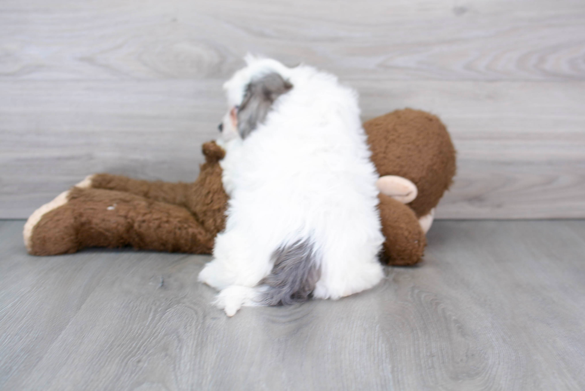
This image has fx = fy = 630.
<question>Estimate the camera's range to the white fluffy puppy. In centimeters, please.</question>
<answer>56.5 cm.</answer>
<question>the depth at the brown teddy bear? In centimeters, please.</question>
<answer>63.9 cm.</answer>
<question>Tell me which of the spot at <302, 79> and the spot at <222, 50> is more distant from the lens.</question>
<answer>The spot at <222, 50>.</answer>
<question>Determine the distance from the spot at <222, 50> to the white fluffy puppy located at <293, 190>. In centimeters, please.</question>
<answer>24.5 cm.</answer>
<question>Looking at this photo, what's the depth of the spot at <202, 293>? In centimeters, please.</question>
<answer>58.0 cm.</answer>
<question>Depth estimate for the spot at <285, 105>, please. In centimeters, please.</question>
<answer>60.5 cm.</answer>
